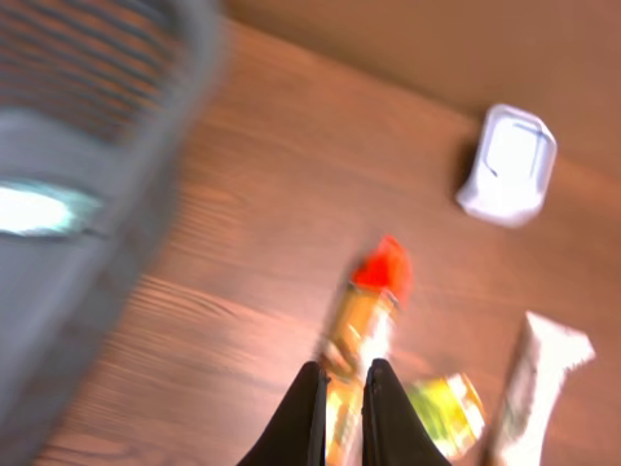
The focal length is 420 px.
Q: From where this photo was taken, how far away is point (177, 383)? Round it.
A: 44 centimeters
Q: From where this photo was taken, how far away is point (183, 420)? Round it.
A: 43 centimeters
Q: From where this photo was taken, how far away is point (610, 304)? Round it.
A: 57 centimeters
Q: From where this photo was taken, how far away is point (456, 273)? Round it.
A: 54 centimeters
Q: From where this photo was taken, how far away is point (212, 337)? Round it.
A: 46 centimeters
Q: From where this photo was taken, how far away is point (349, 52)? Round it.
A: 61 centimeters
